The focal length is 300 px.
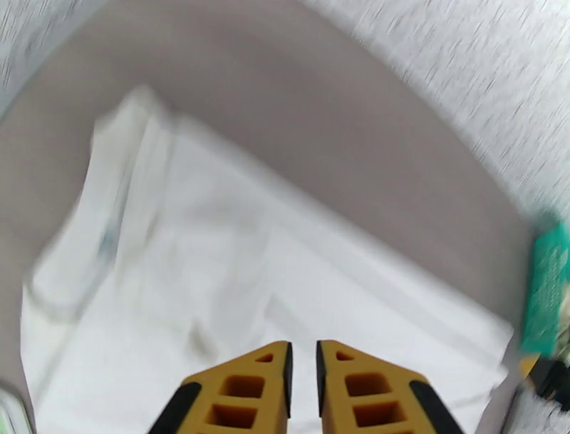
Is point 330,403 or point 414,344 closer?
point 330,403

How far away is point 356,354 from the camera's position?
0.077 m

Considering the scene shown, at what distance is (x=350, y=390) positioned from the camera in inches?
2.76

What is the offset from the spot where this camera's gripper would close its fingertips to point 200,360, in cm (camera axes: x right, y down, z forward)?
(-7.7, 7.0, 11.9)

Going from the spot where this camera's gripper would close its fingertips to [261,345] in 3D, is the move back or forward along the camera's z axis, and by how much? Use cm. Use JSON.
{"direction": "forward", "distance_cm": 14.6}

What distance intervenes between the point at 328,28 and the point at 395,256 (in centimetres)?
32.6

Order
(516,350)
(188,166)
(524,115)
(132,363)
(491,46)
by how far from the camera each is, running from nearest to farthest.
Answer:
(132,363) < (188,166) < (491,46) < (524,115) < (516,350)

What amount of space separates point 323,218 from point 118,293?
0.656 ft

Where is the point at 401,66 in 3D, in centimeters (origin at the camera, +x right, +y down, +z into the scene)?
(17.4, -23.4, 41.9)

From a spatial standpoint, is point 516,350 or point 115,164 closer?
point 115,164

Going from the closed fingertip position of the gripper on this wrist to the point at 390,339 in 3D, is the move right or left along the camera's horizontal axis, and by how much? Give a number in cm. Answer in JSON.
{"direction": "right", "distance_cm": 10.8}

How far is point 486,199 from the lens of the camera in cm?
49.9

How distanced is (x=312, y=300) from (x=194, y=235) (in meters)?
0.121

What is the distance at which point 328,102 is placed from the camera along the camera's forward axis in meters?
0.334

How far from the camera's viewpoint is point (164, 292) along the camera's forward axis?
8.23 inches

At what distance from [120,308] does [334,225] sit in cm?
21.2

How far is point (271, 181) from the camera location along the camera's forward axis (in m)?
0.275

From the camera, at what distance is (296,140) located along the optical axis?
29.9 centimetres

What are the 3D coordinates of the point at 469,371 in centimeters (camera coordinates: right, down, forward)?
(29.6, 26.9, 38.0)

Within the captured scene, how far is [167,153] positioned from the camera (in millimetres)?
233

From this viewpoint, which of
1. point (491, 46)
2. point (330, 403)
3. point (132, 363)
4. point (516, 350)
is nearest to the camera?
point (330, 403)

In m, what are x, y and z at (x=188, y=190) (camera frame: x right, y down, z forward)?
(-0.086, -0.017, 0.235)

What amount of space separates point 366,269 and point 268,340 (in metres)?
0.129

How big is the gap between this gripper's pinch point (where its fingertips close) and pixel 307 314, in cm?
17.8

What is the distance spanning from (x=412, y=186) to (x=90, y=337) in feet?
1.302

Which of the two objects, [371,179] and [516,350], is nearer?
[371,179]

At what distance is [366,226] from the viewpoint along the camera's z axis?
0.320 meters
